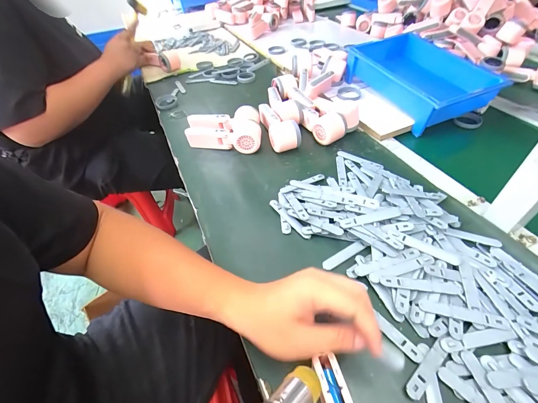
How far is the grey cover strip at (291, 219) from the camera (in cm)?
44.9
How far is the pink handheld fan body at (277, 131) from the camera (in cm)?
62.6
